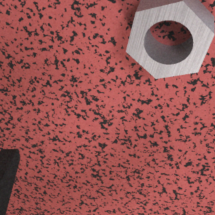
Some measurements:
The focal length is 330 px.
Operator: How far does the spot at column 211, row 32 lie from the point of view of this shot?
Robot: Approximately 15.6 cm.
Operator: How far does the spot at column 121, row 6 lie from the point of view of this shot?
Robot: Approximately 17.9 cm.
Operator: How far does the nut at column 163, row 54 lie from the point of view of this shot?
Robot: Approximately 17.9 cm.
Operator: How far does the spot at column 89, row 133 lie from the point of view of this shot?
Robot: Approximately 24.6 cm.
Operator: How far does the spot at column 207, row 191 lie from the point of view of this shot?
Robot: Approximately 25.7 cm.
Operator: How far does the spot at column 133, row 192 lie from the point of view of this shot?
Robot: Approximately 27.9 cm.
